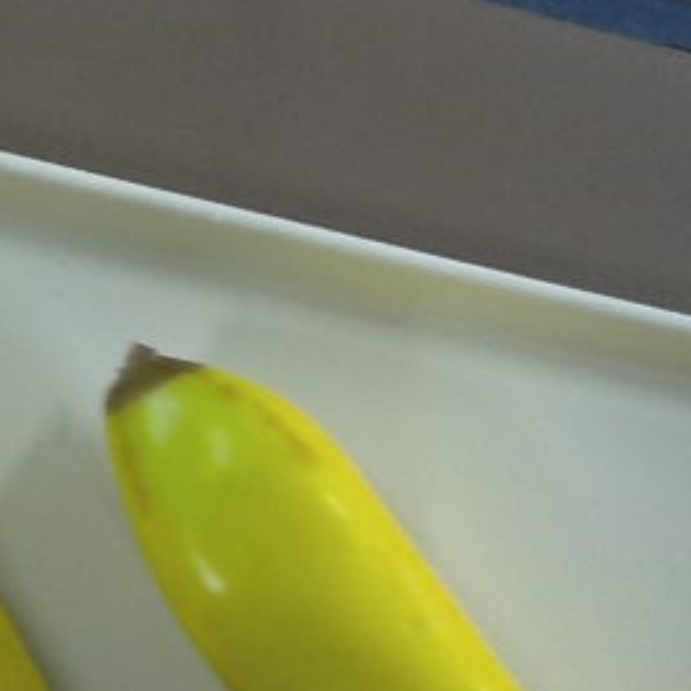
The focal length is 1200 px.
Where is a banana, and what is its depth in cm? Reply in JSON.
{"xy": [292, 576], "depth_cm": 16.4}
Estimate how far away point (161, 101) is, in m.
0.209
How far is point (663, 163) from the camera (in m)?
0.213
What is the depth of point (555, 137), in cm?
21.2
